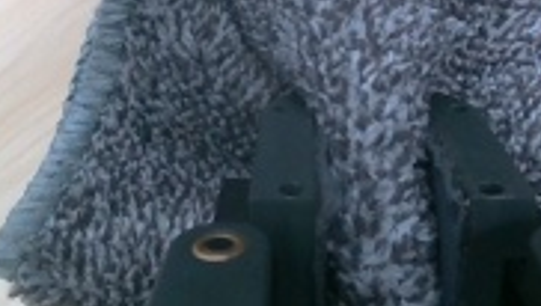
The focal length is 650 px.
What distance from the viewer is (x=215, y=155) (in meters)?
0.103

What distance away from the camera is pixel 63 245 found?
0.101 metres

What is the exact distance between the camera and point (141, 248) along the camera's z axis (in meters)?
0.101

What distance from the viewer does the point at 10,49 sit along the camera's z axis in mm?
224

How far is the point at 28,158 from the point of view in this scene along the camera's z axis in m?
0.210

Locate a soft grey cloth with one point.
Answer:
(343, 1)

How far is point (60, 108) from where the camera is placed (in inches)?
8.44
